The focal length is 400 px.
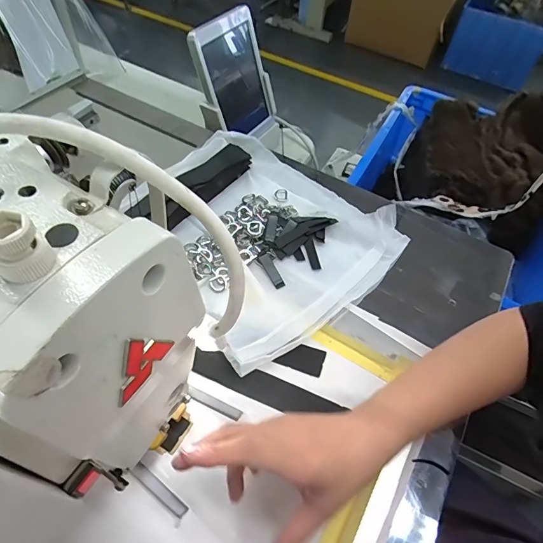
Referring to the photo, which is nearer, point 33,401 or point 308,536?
point 33,401

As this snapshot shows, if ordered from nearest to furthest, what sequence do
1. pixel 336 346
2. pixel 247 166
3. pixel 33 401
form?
pixel 33 401 → pixel 336 346 → pixel 247 166

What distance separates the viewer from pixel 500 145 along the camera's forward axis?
2.545 ft

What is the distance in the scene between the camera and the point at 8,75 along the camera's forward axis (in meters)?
0.777

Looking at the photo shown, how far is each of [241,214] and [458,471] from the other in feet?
1.451

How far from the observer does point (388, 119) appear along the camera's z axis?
2.729ft

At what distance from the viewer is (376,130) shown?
0.875 m

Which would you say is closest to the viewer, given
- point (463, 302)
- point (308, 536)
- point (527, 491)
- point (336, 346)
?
point (308, 536)

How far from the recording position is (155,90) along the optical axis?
92.5 cm

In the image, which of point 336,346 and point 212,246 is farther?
point 212,246

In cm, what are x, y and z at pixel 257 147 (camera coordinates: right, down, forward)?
(-2.0, -18.3, 59.4)

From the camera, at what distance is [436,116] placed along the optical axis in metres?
0.874

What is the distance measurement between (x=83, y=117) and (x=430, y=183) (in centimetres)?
59.2

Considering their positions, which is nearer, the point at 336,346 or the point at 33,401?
the point at 33,401

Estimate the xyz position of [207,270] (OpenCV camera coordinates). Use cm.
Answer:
(-7.4, -0.1, 46.7)

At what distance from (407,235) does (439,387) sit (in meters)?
0.246

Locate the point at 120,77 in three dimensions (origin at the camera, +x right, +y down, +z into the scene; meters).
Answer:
(-0.352, -0.453, 0.937)

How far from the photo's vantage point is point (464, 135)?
2.797ft

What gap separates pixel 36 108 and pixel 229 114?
1.105ft

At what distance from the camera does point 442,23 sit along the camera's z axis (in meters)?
1.971

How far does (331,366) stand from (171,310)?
0.257 meters

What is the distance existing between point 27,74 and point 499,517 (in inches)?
41.71

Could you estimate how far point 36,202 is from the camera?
172mm
